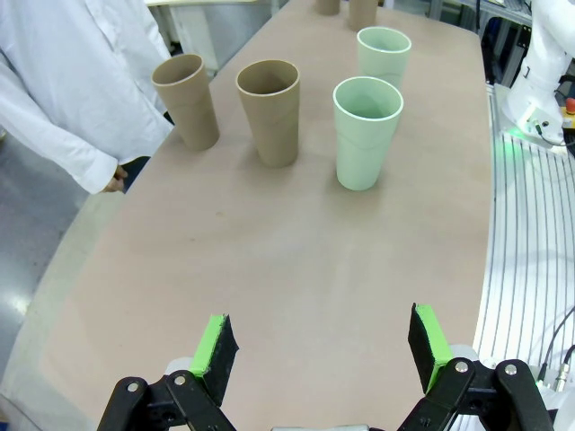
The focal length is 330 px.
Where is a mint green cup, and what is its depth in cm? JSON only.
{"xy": [374, 51], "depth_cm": 43.4}
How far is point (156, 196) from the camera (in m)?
0.527
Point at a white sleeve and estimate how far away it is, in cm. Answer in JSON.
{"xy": [91, 166], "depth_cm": 61.6}
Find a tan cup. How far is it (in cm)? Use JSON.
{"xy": [200, 121], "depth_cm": 51.2}
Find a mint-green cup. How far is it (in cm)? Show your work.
Position in the image: (368, 103)
Opposite edges: (337, 134), (394, 132)
Size in pixels = sqrt((394 - 337)**2 + (134 - 132)**2) = 57 px
True size ~ 7.3 cm
Distance from the camera = focal length * true size / size in pixels = 330 * 7.3 / 57 = 42.3 cm
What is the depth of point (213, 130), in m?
0.551
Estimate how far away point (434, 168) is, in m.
0.513
